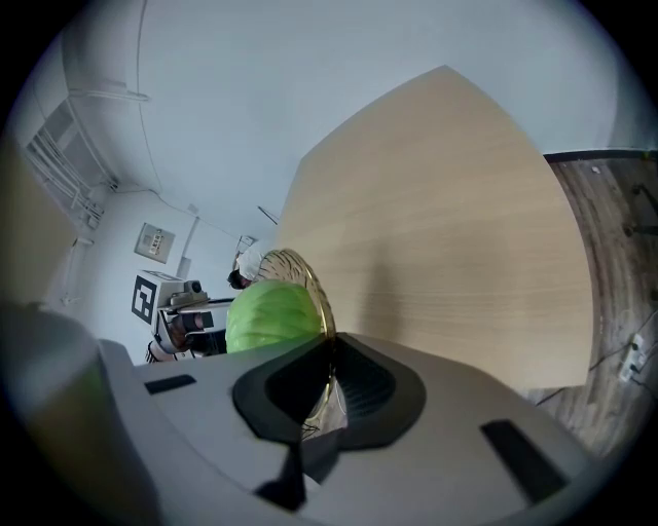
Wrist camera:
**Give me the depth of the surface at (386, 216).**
318 mm.

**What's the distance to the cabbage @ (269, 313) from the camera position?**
112 mm.

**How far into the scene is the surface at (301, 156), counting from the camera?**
937 mm.

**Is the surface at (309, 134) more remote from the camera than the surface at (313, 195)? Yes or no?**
Yes.

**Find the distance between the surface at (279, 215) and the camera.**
1667 mm.

